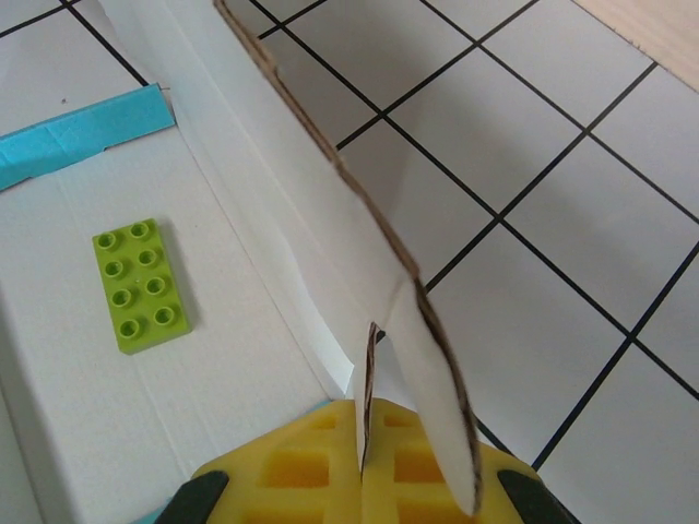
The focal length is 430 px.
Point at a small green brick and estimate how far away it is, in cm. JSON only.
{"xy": [144, 302], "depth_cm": 21.1}
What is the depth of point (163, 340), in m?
0.21
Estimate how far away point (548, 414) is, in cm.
22.3
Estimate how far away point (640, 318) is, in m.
0.25
